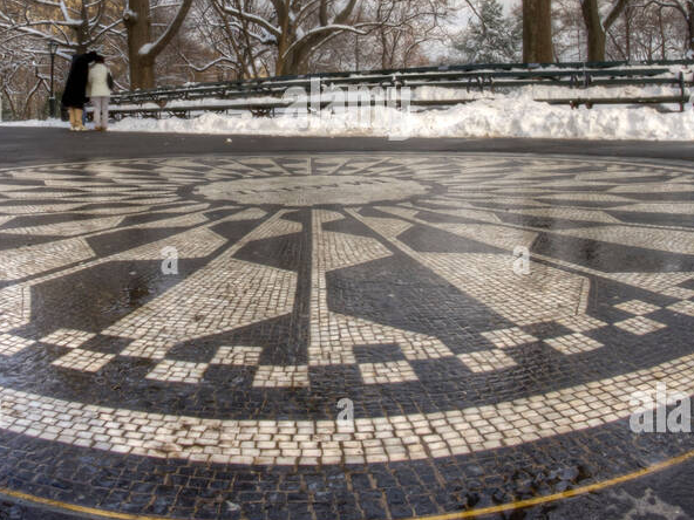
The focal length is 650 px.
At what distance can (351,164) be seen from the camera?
324 inches

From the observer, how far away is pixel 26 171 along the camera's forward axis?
7525 millimetres

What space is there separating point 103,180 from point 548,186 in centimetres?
437

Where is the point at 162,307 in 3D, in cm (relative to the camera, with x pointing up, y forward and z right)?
(-17, 269, -74)

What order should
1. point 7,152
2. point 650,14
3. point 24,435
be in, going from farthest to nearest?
1. point 650,14
2. point 7,152
3. point 24,435

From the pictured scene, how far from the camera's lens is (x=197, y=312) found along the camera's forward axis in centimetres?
263

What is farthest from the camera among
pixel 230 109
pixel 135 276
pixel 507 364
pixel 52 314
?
pixel 230 109

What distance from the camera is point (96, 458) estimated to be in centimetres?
161

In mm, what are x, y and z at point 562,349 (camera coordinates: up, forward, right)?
(-283, 2251, 716)

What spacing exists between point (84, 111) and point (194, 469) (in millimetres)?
28020

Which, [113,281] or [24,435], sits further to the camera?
[113,281]

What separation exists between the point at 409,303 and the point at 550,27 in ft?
55.3

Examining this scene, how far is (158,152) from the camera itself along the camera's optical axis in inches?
409

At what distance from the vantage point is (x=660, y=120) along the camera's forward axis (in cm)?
1168

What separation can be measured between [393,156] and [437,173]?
2295 mm

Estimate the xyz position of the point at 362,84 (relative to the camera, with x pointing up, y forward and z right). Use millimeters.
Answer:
(5218, 18692, 454)

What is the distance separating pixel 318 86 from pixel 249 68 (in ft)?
67.7

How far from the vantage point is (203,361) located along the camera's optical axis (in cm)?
217

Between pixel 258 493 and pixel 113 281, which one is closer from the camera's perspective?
pixel 258 493

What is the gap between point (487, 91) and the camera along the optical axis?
661 inches

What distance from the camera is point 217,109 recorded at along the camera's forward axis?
21.6 meters

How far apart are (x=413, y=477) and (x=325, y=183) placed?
4.99 m

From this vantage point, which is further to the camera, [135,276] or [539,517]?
[135,276]
